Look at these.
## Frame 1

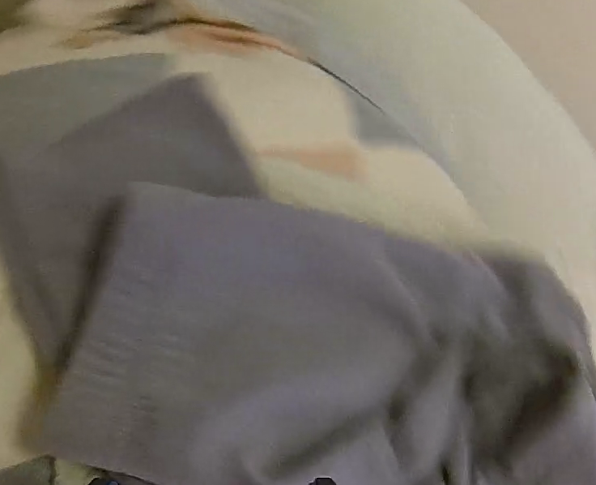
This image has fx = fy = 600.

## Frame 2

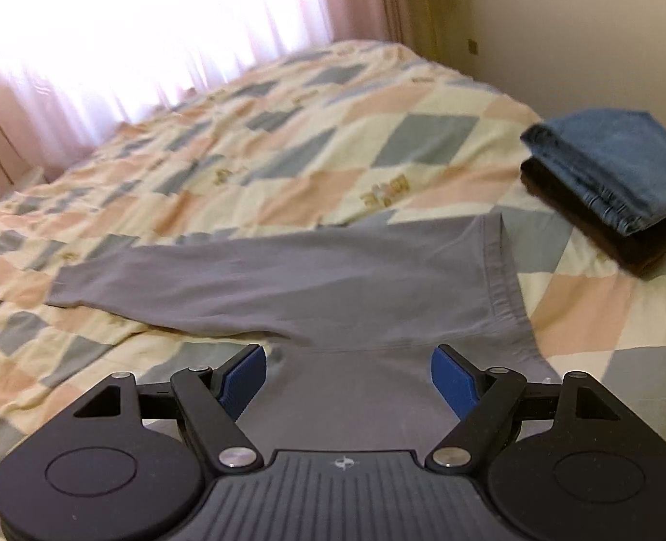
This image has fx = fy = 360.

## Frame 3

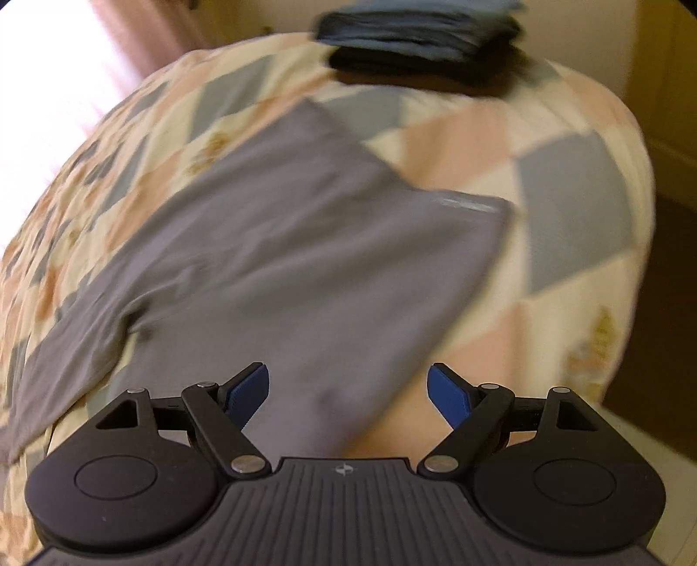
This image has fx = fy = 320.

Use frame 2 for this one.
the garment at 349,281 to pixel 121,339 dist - 36.2 cm.
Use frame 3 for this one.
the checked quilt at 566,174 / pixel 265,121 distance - 39.9 cm.
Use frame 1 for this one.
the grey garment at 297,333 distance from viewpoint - 21.4 cm.
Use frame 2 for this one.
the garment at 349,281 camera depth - 44.7 cm.
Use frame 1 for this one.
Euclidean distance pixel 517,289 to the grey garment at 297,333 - 15.7 cm.
